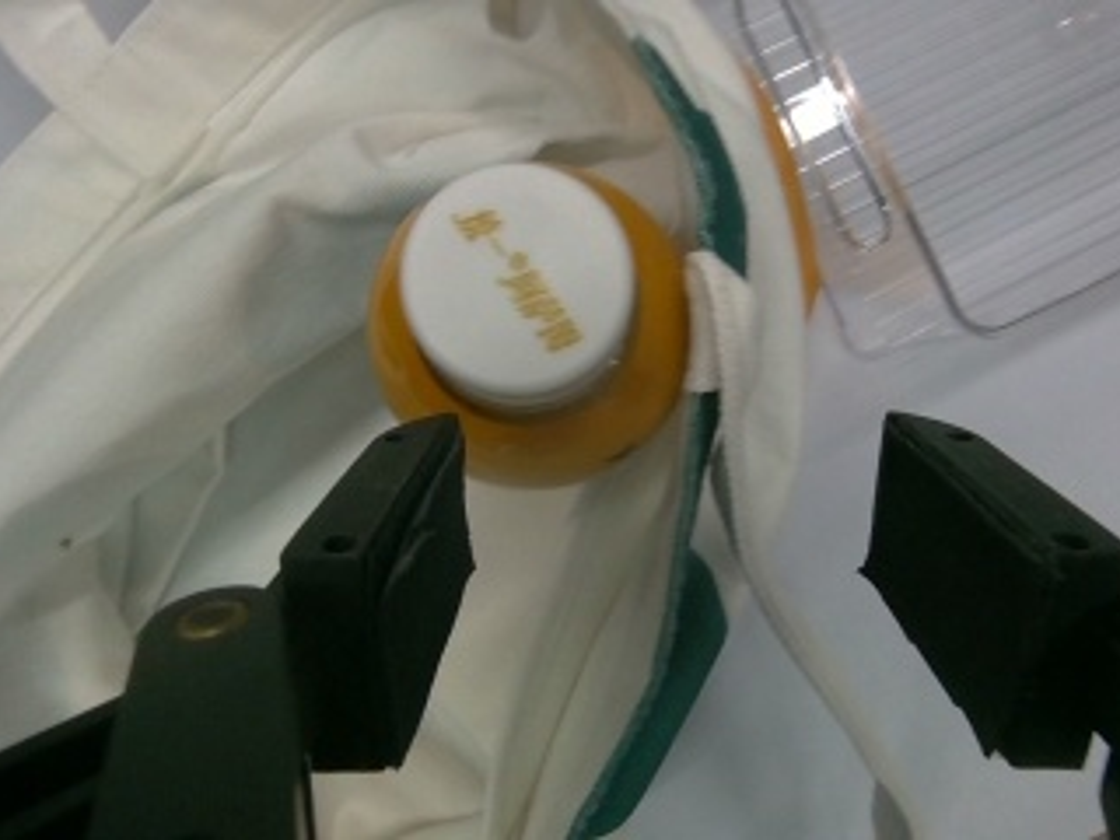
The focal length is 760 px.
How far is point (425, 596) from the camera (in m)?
0.081
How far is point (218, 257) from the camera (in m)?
0.163
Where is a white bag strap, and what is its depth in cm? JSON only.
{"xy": [141, 89], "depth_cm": 20.3}
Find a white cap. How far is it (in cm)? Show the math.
Position in the image: (519, 267)
Opposite edges: (518, 166), (518, 407)
Size in pixels = 407 − 166 = 241 px
Physical size ≈ 3.0 cm
Distance from the camera = focal length × physical size ÷ size in pixels = 760 × 3.0 ÷ 241 = 9.5 cm
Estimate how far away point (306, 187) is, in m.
0.164
